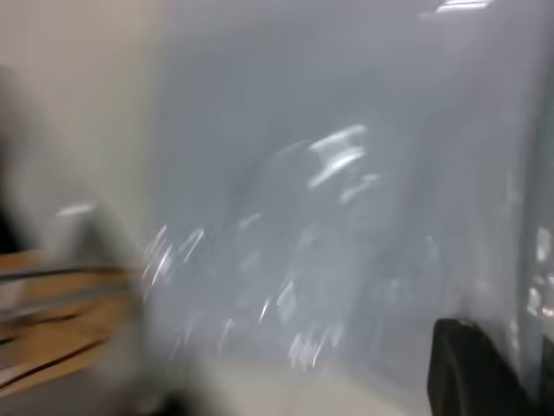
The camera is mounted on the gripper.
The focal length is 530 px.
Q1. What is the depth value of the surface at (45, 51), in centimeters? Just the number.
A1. 32.0

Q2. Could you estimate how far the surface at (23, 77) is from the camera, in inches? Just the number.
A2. 13.3

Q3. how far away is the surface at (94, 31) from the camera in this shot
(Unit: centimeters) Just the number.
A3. 28.9

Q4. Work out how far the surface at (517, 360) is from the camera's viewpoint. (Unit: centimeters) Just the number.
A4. 11.5

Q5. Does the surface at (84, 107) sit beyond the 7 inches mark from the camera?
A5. Yes

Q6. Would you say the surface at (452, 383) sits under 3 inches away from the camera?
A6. No

